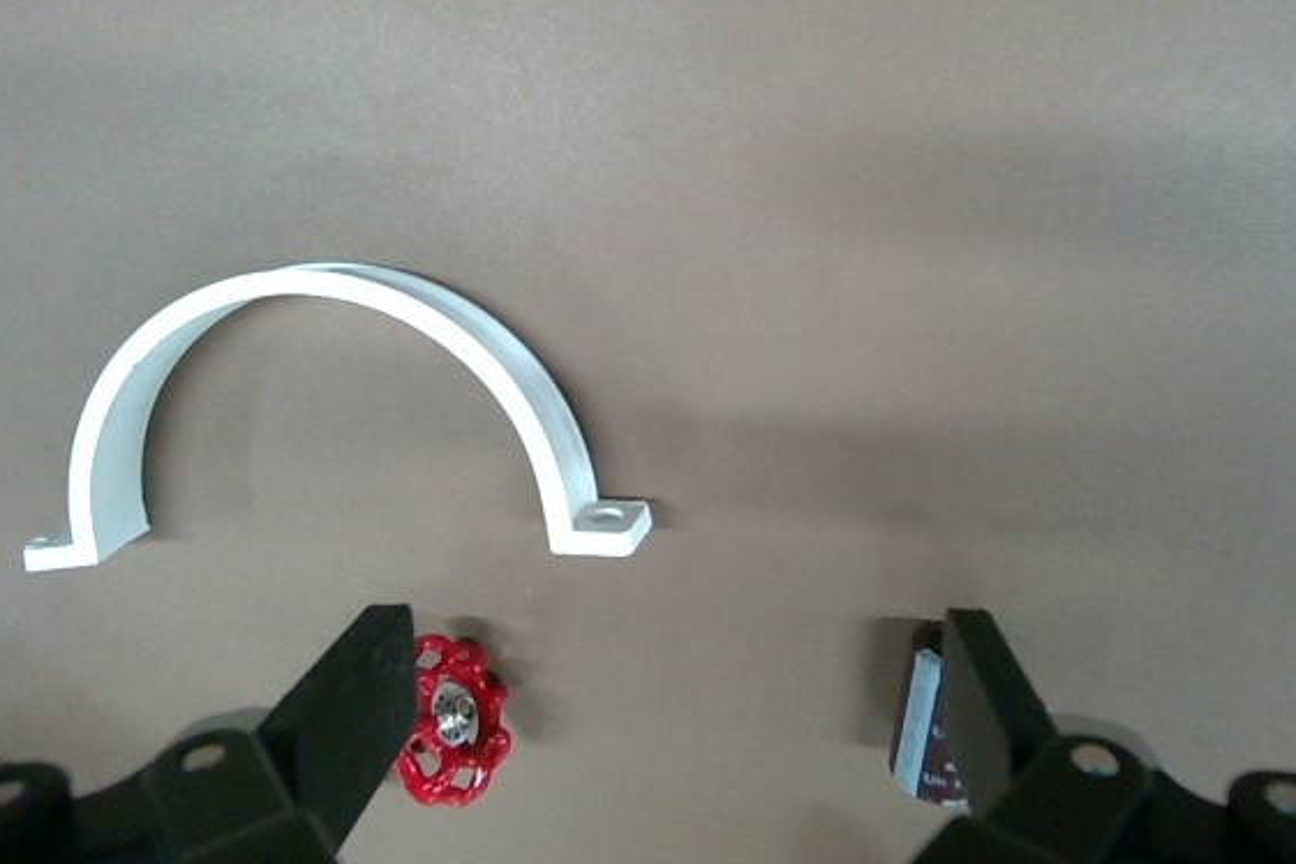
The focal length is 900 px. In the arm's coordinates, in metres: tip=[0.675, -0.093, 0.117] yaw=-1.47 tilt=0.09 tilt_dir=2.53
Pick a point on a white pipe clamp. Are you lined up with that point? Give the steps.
White pipe clamp: pixel (338, 282)
Going straight down, the gripper lands at: (725, 454)
Error right in the picture ≈ -0.112 m
Error up in the picture ≈ 0.060 m
Picture right, in the arm's axes = (cos(yaw), sin(yaw)) = (cos(-1.47), sin(-1.47)) = (0.101, -0.995)
Picture up, in the arm's axes = (-sin(yaw), cos(yaw)) = (0.995, 0.101)
Move = error right * picture right + error up * picture up = -0.112 * (0.101, -0.995) + 0.060 * (0.995, 0.101) = (0.048, 0.117) m
Target = tip + move = (0.675, -0.093) + (0.048, 0.117) = (0.723, 0.024) m
Distance to move = sqrt(0.048^2 + 0.117^2) = 0.126 m
Lined up (within 0.02 m)? 0.126 >= 0.02, so no
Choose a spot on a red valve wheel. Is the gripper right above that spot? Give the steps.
Red valve wheel: pixel (451, 721)
Going straight down, the gripper lands at: (725, 454)
Error right in the picture ≈ -0.084 m
Error up in the picture ≈ -0.077 m
Picture right, in the arm's axes = (cos(yaw), sin(yaw)) = (cos(-1.47), sin(-1.47)) = (0.101, -0.995)
Picture up, in the arm's axes = (-sin(yaw), cos(yaw)) = (0.995, 0.101)
Move = error right * picture right + error up * picture up = -0.084 * (0.101, -0.995) + (-0.077) * (0.995, 0.101) = (-0.085, 0.076) m
Target = tip + move = (0.675, -0.093) + (-0.085, 0.076) = (0.590, -0.017) m
Distance to move = sqrt((-0.085)^2 + 0.076^2) = 0.114 m
Lined up (within 0.02 m)? 0.114 >= 0.02, so no
